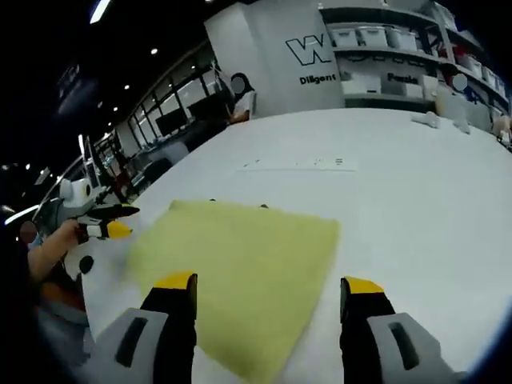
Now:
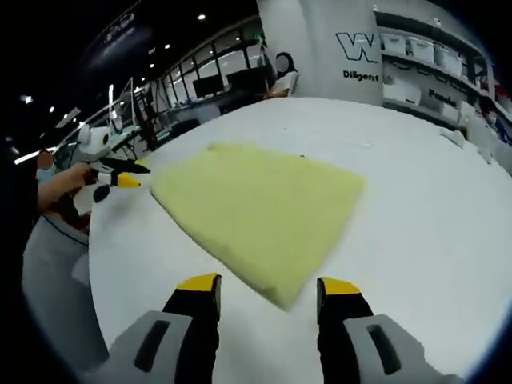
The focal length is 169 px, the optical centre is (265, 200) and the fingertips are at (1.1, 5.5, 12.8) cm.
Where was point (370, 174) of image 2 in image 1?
[345, 204]
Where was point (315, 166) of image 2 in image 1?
[283, 216]
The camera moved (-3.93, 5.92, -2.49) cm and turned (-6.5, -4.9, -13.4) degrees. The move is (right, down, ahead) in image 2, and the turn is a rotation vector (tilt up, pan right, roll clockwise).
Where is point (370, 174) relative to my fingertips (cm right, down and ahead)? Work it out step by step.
In image 1: (345, 204)
Lens distortion: too large to triangulate
Estimated depth ≈ 23.3 cm
Right of the camera ≈ 17.1 cm
Down from the camera ≈ -4.2 cm
Offset = (right, down, depth) - fingertips = (17.1, -4.2, 23.3) - (1.1, 5.5, 12.8) = (16.0, -9.7, 10.5) cm
Would closing now pinch that exact spot? no
